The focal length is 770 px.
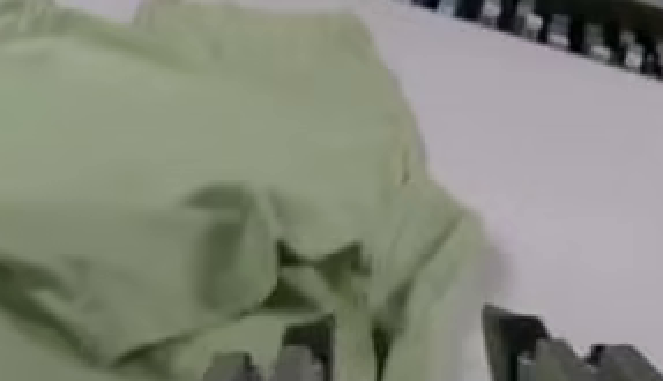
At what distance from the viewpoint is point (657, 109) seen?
611mm

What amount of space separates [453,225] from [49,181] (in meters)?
0.197

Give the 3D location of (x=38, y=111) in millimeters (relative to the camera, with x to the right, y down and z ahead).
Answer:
(-154, -42, 420)

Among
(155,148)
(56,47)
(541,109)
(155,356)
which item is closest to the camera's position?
(155,356)

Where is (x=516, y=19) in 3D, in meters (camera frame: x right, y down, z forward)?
(0.352, -0.324, 1.421)

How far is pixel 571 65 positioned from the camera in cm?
65.4

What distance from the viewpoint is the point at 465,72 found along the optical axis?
59.3 centimetres

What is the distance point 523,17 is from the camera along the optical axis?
1.415 m

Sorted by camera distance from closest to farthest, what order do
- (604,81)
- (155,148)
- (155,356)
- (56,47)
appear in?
(155,356), (155,148), (56,47), (604,81)

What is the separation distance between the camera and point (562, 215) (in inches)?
17.67

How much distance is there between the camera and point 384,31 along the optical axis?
625mm

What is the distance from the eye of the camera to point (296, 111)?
1.551 ft

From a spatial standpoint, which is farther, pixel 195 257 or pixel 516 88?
pixel 516 88

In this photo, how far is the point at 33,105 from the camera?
1.398 ft

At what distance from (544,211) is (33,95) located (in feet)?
0.975

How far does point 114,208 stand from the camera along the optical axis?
14.03 inches

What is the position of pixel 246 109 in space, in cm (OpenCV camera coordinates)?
(-5.0, -4.8, 46.2)

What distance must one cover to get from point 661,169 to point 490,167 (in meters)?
0.141

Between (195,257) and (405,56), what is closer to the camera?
(195,257)

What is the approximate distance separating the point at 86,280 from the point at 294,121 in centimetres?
18.3

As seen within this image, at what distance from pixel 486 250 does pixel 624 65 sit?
3.630 ft

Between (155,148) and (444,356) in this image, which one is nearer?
(444,356)

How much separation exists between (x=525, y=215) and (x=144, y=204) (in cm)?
21.4
